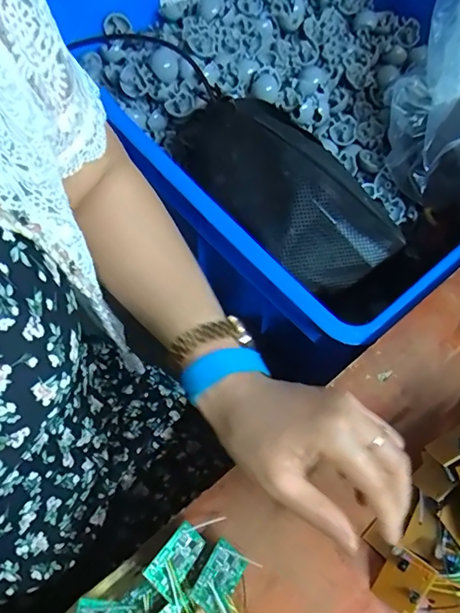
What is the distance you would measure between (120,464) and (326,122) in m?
0.51

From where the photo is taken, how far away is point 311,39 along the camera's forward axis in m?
0.73

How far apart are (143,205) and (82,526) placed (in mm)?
259

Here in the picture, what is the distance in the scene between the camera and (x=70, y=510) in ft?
1.20

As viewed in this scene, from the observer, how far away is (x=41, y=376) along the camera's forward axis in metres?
0.25

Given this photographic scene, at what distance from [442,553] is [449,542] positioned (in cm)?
1.6

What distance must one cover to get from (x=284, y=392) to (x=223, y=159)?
0.33 metres

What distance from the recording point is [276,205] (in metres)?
0.50

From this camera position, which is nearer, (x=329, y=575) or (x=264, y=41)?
(x=329, y=575)

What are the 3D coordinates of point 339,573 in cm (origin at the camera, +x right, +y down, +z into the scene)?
(7.9, 19.3, 31.1)

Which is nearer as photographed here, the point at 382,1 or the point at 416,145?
the point at 416,145

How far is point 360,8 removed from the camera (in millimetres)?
783

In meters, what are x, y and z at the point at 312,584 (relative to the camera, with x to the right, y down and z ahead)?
(0.060, 0.200, 0.310)

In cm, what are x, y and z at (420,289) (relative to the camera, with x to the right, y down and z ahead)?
(18.2, -1.5, 43.2)

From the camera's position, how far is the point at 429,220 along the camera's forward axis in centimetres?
61.1

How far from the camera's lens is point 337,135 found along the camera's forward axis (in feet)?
2.12

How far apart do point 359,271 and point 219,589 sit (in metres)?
0.37

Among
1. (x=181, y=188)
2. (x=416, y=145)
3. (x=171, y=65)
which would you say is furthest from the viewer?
(x=171, y=65)

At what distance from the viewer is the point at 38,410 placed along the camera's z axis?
25.0cm

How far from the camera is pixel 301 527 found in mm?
330

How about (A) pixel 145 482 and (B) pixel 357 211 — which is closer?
(A) pixel 145 482

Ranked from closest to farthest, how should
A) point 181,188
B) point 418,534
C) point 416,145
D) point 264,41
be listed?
point 418,534 < point 181,188 < point 416,145 < point 264,41

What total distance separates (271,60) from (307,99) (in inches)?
3.83
